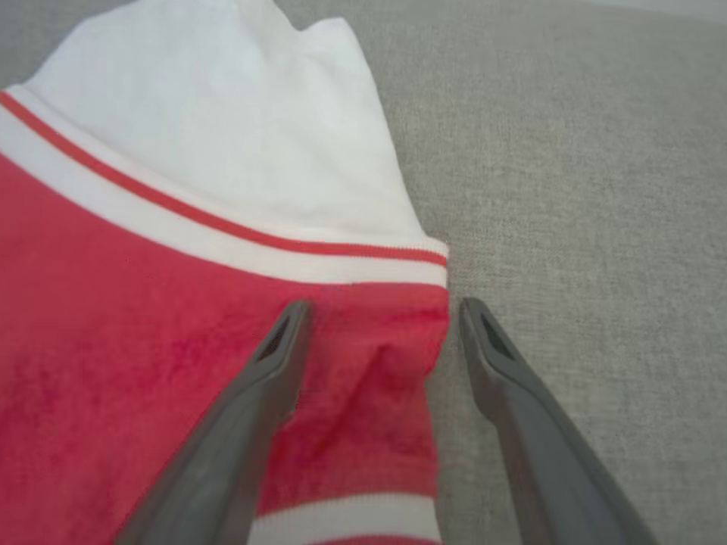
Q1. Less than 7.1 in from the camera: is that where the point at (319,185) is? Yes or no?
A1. yes

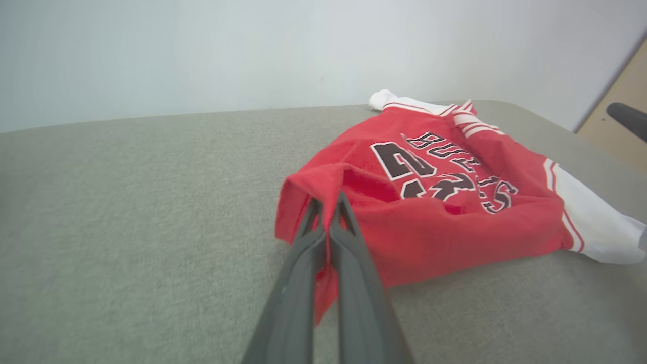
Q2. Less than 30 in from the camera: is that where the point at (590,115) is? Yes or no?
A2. no

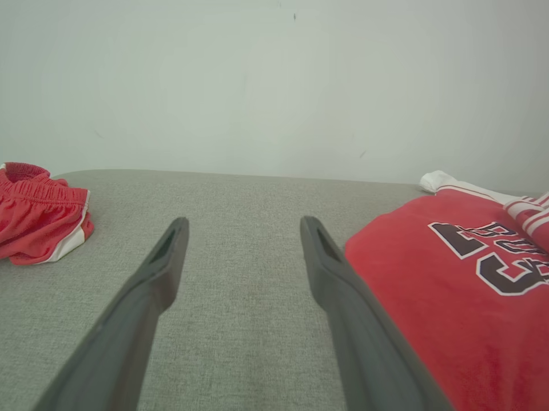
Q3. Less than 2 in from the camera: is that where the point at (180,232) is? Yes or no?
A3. no

